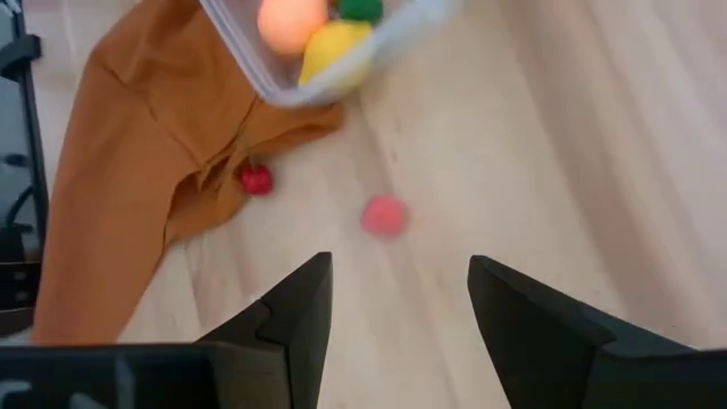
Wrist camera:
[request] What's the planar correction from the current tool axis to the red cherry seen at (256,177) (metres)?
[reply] left 0.089 m, down 0.020 m
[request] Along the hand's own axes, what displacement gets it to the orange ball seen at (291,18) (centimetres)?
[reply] left 5.8 cm, up 8.8 cm, forward 18.7 cm
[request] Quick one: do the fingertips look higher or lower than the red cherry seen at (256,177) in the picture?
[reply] lower
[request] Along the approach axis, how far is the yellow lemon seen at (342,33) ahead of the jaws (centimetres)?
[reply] 17.6 cm
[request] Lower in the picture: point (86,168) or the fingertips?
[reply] the fingertips
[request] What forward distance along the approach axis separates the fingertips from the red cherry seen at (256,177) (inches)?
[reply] 6.7 in
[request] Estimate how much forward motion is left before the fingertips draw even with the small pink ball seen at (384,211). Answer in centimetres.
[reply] 13.2 cm
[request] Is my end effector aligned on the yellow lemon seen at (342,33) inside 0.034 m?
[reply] nope
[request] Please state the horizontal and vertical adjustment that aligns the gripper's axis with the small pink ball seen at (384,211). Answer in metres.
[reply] right 0.005 m, down 0.032 m
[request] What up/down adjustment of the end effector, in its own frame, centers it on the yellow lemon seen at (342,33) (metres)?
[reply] up 0.078 m
